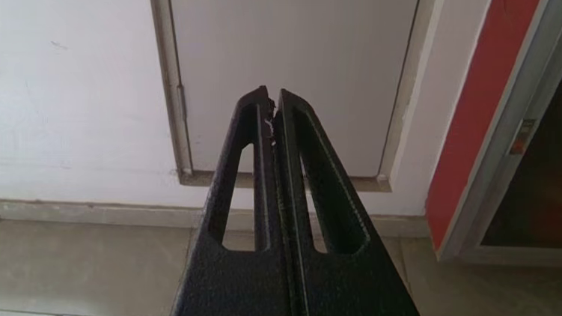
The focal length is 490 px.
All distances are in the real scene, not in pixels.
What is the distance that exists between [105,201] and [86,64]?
0.480 metres

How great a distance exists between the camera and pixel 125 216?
1.409 metres

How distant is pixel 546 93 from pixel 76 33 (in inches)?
35.58

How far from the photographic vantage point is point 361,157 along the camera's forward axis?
1.290m

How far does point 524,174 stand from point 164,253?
917 millimetres

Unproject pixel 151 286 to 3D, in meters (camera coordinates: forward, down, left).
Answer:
(1.310, 0.345, 0.352)

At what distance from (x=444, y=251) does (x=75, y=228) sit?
39.97 inches

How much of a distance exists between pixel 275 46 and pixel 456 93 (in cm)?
40.4

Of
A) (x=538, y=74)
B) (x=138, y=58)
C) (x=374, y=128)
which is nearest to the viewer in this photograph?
(x=538, y=74)

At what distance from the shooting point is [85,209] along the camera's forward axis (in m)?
1.392

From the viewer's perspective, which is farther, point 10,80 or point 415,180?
point 415,180

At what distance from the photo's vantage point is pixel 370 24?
1015mm

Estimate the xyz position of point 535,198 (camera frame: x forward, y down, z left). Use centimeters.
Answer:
(106.9, 8.0, -51.8)

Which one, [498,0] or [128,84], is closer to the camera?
[498,0]

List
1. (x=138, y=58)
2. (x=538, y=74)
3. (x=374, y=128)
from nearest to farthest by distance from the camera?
(x=538, y=74), (x=138, y=58), (x=374, y=128)

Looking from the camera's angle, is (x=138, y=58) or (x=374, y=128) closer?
(x=138, y=58)

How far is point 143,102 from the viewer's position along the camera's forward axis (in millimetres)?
1125

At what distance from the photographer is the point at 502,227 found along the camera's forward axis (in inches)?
44.82

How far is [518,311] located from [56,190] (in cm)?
126.4

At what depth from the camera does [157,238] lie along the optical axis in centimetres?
140.6

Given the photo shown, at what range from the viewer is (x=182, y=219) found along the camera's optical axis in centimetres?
141.6

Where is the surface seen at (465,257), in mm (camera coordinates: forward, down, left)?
(1207, 231, -426)

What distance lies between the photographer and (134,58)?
3.406 feet
